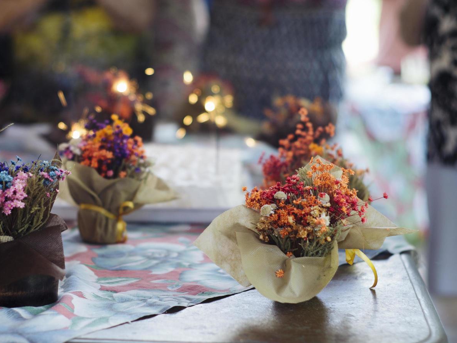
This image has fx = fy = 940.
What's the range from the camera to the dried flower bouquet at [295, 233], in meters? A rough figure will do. Approximately 1.00m
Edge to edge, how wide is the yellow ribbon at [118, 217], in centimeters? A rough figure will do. Approximately 7cm
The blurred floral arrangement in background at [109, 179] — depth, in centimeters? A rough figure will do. Approximately 120cm
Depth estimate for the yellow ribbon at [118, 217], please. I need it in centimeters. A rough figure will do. Approximately 122cm
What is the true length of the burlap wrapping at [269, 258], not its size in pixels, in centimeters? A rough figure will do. Approximately 23cm
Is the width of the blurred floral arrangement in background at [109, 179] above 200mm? Nope
